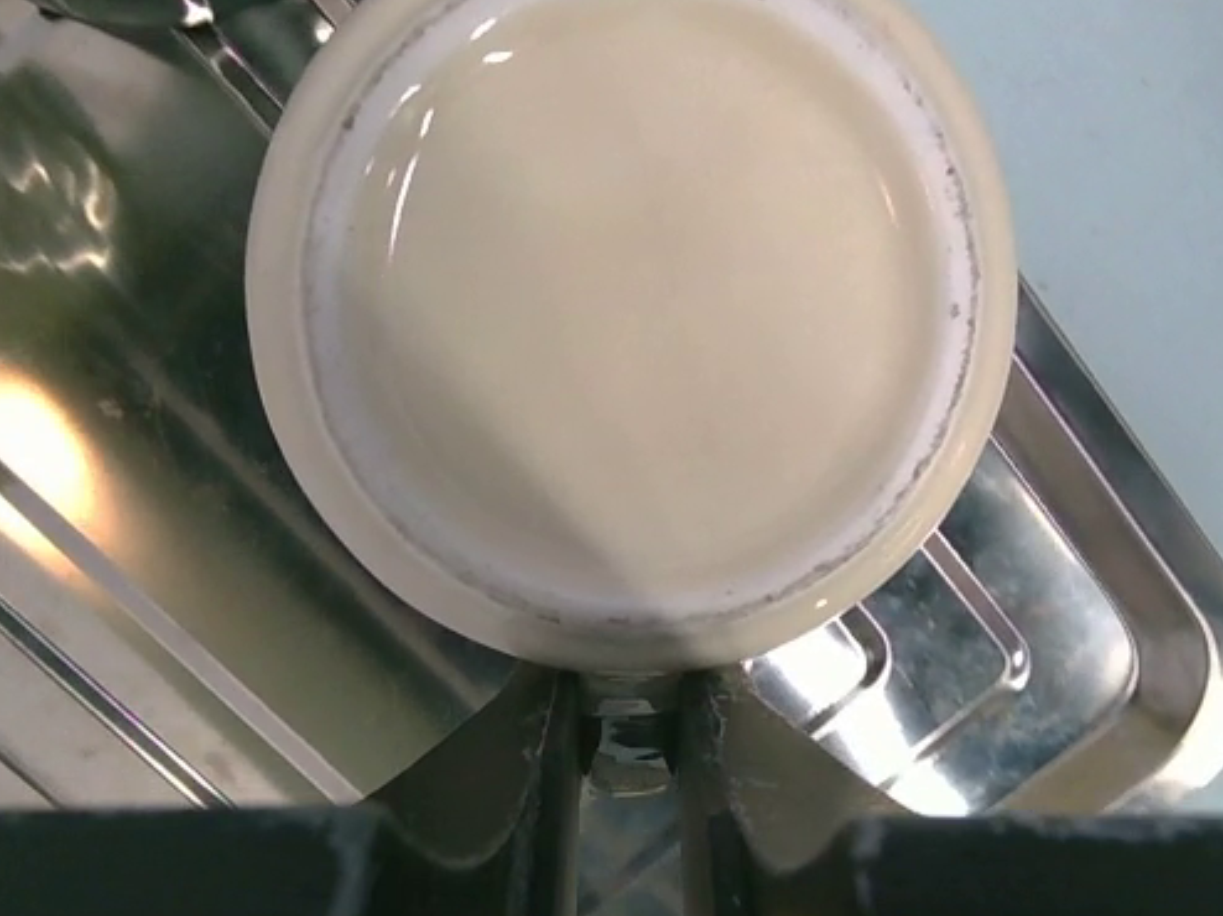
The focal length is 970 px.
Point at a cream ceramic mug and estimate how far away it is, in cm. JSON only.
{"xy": [635, 278], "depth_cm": 10.3}
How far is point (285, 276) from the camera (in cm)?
10.1
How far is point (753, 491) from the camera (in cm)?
10.8
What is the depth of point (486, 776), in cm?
8.6
